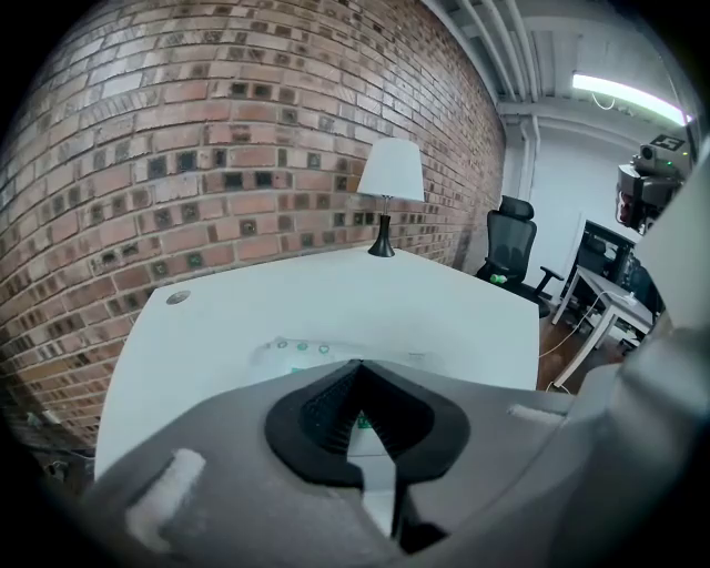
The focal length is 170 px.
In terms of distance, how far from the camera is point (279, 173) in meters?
0.376

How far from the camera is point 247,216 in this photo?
37.4cm

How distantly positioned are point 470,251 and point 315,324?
6.627 ft

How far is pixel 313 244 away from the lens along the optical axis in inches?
20.74

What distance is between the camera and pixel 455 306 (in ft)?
1.035

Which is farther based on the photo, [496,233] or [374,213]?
[496,233]

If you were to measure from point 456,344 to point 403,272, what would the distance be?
26.3cm

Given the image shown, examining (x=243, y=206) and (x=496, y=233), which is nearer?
(x=243, y=206)

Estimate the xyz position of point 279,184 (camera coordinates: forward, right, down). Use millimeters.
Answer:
(389, -205, -256)

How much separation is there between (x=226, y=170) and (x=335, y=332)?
1.444 feet

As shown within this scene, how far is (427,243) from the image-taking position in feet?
3.204

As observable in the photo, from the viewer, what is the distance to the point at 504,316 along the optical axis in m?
0.287

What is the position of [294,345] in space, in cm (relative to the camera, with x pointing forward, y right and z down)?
(20.1, -7.9, 8.5)

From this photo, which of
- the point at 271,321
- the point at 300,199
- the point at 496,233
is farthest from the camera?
the point at 496,233

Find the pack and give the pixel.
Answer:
(294,348)

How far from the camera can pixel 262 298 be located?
11.66 inches

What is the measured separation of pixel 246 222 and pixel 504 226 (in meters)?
1.635

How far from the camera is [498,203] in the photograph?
200.8 cm
